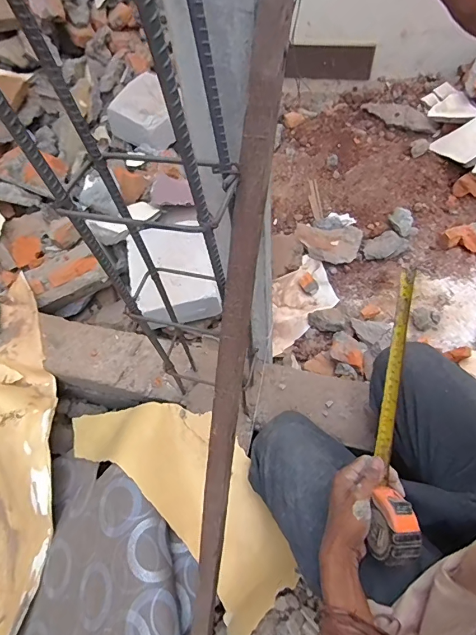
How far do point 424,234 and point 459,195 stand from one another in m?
0.189

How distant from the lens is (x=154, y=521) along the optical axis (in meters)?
0.641

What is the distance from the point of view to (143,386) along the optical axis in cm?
81.9

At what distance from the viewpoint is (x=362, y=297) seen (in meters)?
1.075

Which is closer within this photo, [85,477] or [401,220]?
[85,477]

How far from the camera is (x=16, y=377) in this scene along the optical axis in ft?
2.918

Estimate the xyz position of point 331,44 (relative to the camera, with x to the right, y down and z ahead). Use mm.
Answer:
(326, -948, 1408)

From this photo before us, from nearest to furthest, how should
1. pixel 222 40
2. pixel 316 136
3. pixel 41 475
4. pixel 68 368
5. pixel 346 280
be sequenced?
pixel 222 40
pixel 41 475
pixel 68 368
pixel 346 280
pixel 316 136

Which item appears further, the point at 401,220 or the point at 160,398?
the point at 401,220

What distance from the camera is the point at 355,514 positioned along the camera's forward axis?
1.592 ft

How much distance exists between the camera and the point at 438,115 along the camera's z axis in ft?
4.078

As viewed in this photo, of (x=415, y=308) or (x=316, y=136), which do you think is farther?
(x=316, y=136)

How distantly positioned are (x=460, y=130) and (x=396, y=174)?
203 mm

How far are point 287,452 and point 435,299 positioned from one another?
1.982 ft

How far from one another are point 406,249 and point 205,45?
0.980m

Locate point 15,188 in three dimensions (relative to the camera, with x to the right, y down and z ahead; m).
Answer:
(-0.590, -0.341, 1.076)

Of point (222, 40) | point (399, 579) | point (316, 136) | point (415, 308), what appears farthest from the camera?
point (316, 136)

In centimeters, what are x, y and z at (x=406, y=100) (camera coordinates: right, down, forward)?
(58.7, -75.4, 140.9)

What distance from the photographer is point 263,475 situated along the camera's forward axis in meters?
0.652

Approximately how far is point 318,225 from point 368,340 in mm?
381

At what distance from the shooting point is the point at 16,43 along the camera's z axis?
1185mm

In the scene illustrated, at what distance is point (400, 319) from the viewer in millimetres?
519

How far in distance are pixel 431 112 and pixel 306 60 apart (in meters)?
0.504
